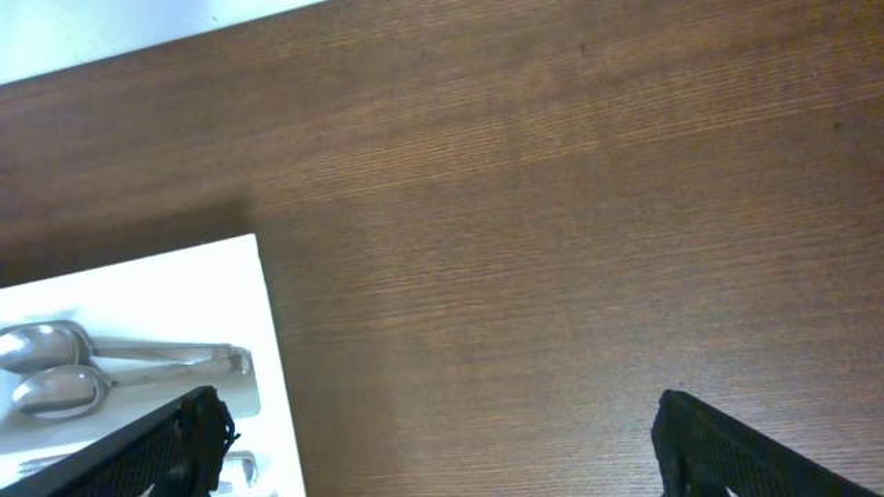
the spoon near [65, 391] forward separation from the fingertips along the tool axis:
18.1 centimetres.
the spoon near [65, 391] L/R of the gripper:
Left.
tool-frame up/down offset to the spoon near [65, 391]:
Down 16.3 centimetres.
